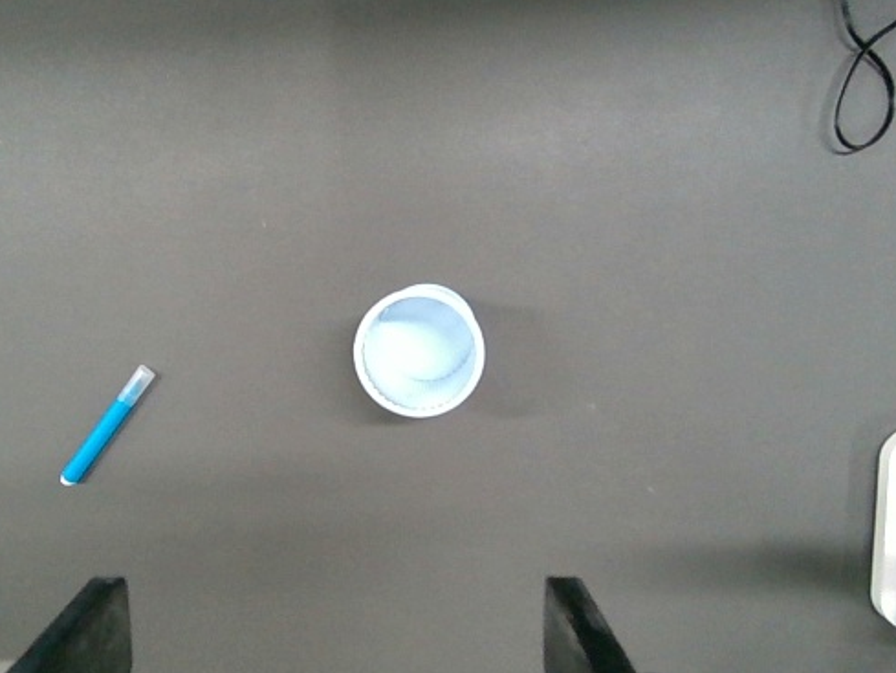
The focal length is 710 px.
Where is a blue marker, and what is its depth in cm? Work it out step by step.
Pixel: (98, 441)
Edge pixels: (64, 485), (148, 369)
Apparent span = sqrt((148 - 64)^2 + (485 - 369)^2) = 143 px
Real span ≈ 13.4 cm
Distance = focal length * real span / apparent span = 710 * 13.4 / 143 = 66.5 cm
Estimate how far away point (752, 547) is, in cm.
58.5
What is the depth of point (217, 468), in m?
0.63
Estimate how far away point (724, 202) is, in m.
0.55
